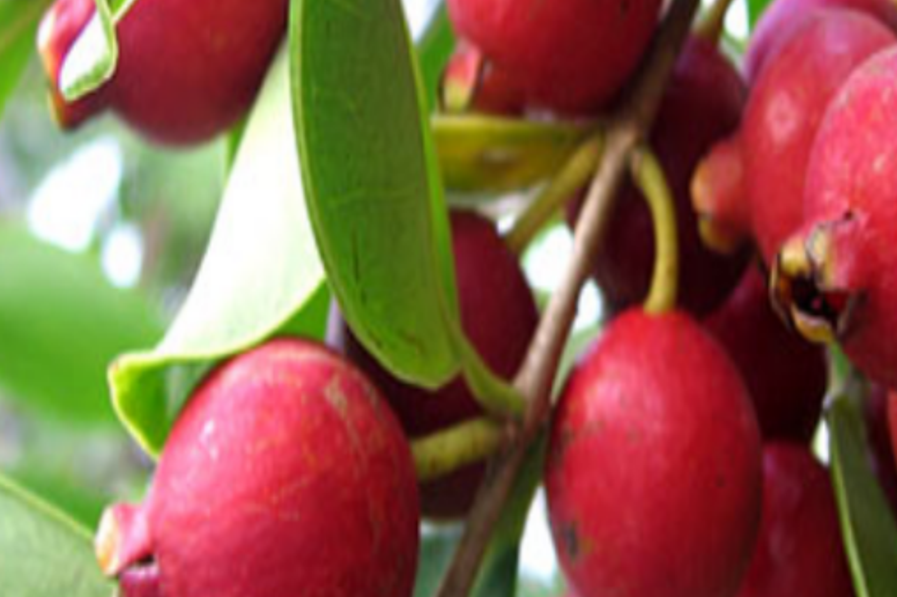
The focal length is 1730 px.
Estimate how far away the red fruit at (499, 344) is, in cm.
17.0
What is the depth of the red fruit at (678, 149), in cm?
18.0
